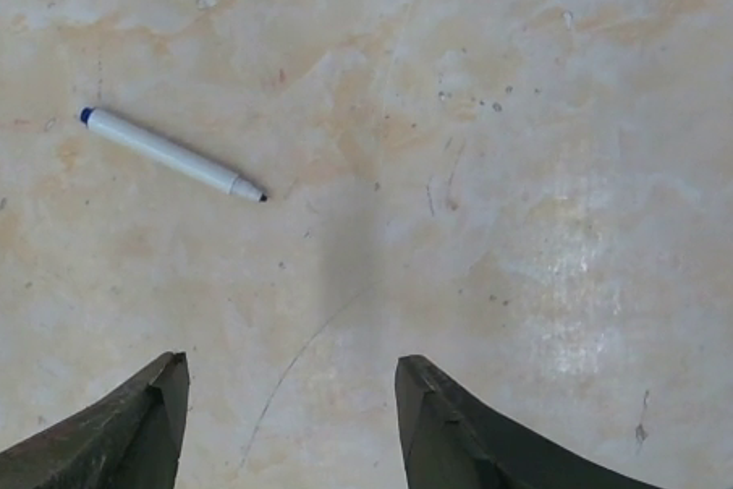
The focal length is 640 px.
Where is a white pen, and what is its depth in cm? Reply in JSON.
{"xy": [102, 122], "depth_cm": 26.0}
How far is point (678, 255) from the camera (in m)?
0.24
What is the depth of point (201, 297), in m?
0.27
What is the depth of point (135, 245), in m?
0.28
